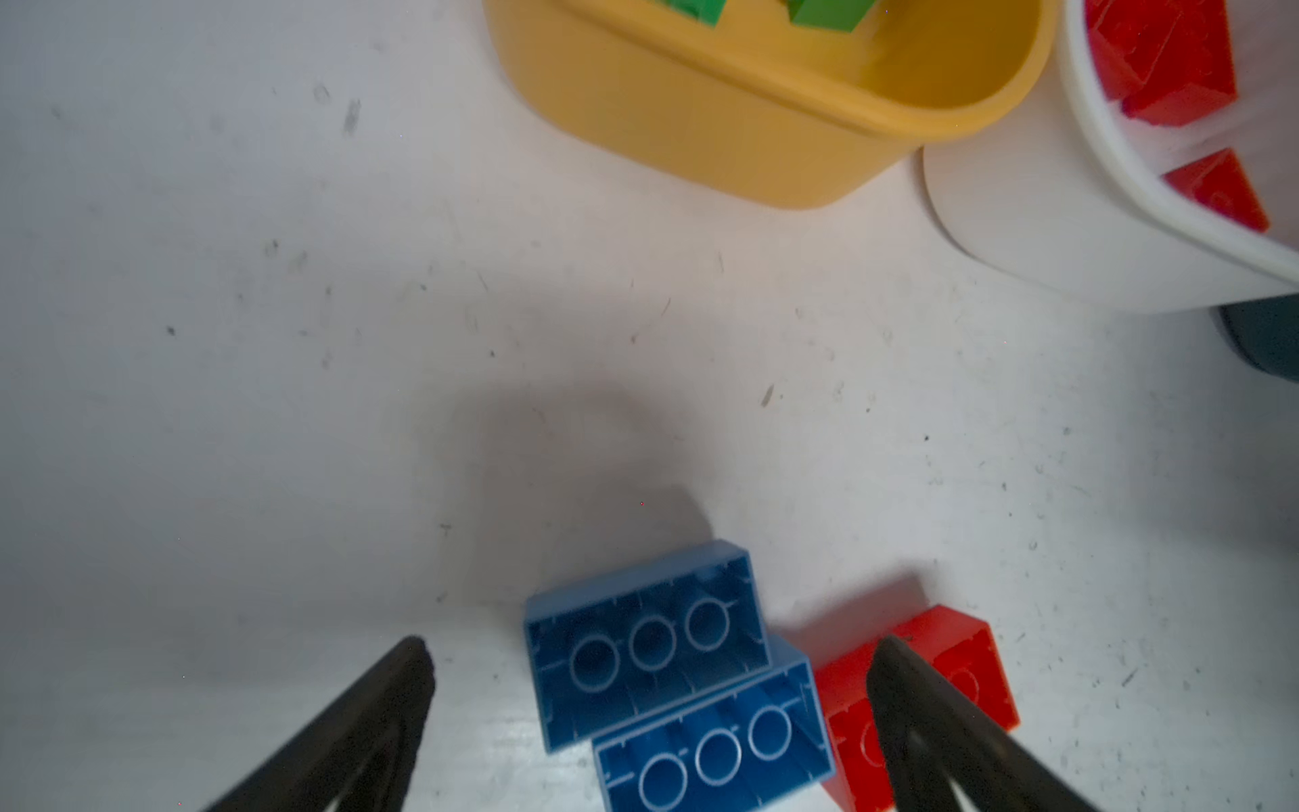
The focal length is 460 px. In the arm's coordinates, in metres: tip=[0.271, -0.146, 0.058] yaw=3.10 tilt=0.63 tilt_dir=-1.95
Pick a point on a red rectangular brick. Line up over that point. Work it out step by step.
Red rectangular brick: pixel (980, 647)
Spot straight below the gripper: (615, 610)
Gap right in the image ~ 0.118 m
Gap up in the image ~ -0.018 m
Image right, in the arm's axes = (cos(yaw), sin(yaw)) = (cos(3.10), sin(3.10)) = (-0.999, 0.042)
Image up, in the arm's axes = (-sin(yaw), cos(yaw)) = (-0.042, -0.999)
Move = gap right * image right + gap up * image up = 0.118 * (-0.999, 0.042) + (-0.018) * (-0.042, -0.999) = (-0.117, 0.023) m
New position = tip + move = (0.271, -0.146) + (-0.117, 0.023) = (0.154, -0.123) m
Length of the move = sqrt((-0.117)**2 + 0.023**2) = 0.119 m
Lined up before the move (within 0.02 m)? 0.119 >= 0.02, so no
